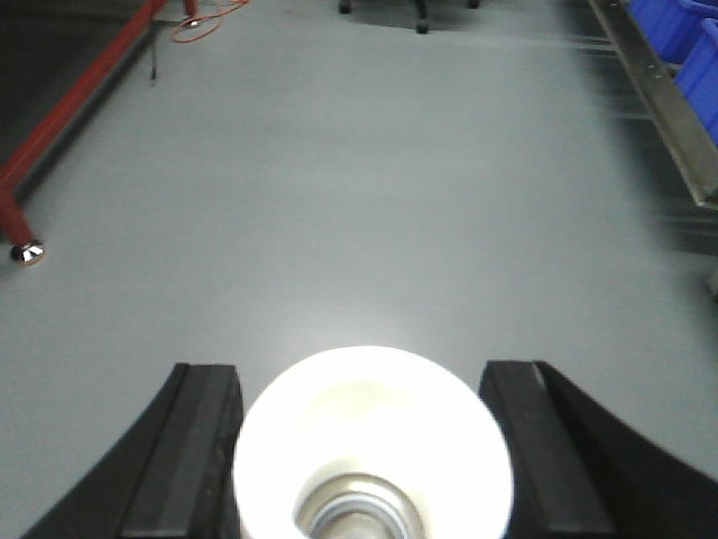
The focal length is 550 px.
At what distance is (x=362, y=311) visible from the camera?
141.7 centimetres

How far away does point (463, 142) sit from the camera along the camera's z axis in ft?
6.288

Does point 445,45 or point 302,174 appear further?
point 445,45

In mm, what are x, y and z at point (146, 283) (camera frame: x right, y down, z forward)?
(-551, 84, 1449)

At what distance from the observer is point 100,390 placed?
4.074ft

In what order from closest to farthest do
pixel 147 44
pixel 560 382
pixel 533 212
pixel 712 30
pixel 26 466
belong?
pixel 560 382, pixel 26 466, pixel 712 30, pixel 533 212, pixel 147 44

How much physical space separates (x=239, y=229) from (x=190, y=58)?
1000mm

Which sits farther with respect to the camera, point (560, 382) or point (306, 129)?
point (306, 129)

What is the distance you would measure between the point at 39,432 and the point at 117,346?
0.236 metres

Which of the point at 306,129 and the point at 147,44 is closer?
the point at 306,129

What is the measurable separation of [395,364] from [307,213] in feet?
5.127

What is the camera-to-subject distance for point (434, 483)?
0.371 ft

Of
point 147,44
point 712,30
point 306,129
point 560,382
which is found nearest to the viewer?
point 560,382

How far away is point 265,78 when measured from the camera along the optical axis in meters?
2.159

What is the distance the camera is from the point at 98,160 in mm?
1781

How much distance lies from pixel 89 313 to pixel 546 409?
1453 mm

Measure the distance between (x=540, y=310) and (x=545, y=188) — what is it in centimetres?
49.8

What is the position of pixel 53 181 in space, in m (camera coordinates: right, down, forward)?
(-0.928, -0.213, 1.703)

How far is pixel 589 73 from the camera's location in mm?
2237

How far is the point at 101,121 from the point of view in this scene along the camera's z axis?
1.919m

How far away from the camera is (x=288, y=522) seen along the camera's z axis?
10.0cm

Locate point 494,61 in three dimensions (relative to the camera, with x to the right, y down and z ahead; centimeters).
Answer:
(55.6, -77.9, 228.5)

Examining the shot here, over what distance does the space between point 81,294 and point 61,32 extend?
55.66 inches
